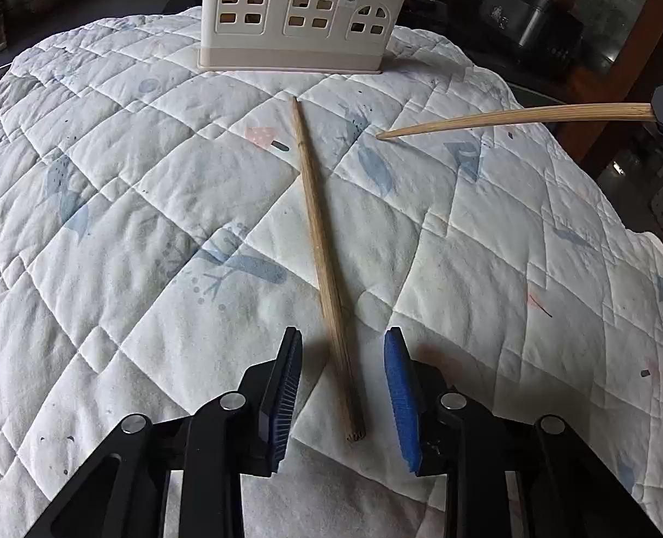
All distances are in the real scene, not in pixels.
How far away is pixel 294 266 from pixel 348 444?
86mm

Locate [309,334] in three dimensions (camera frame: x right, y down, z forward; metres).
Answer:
(-0.009, 0.028, 0.143)

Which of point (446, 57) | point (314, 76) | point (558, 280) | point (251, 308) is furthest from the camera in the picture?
point (446, 57)

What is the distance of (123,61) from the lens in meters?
0.25

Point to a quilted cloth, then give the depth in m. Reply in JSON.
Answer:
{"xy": [123, 205], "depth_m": 0.157}

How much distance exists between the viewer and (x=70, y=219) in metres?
0.14

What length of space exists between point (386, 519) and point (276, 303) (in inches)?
4.12

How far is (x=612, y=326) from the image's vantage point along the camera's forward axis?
18.8 cm

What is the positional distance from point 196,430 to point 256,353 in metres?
0.07

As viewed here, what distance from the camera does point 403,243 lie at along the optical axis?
0.18 meters

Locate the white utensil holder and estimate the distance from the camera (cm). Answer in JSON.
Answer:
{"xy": [297, 10], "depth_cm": 23.0}

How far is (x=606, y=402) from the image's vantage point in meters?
0.15

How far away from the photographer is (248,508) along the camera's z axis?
9.7 centimetres

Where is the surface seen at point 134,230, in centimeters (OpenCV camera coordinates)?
(-10.2, -1.9, 15.1)

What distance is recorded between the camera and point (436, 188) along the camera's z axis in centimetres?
22.1

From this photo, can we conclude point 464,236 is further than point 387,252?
Yes

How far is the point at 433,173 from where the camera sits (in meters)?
0.23

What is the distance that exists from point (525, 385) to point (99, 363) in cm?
20.5

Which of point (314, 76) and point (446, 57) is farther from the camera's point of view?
point (446, 57)
